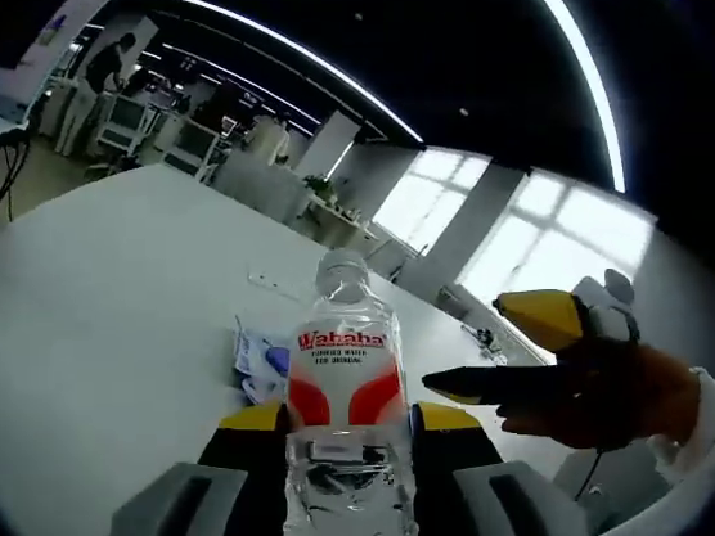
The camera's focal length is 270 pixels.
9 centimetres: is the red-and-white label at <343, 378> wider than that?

No.

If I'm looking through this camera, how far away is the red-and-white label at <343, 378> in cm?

9.5 centimetres.

